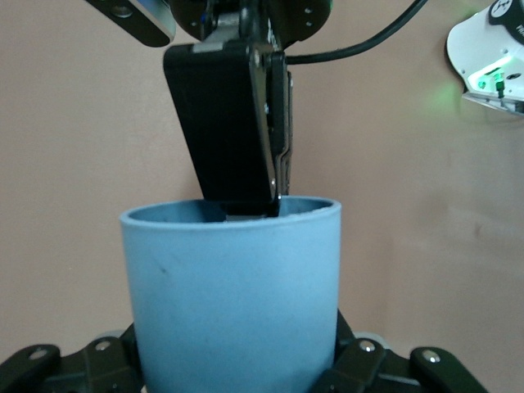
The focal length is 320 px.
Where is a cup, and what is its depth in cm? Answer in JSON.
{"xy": [235, 298], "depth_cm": 8.8}
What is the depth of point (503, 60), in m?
0.596
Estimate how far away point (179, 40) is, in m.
0.456
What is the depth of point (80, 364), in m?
0.104
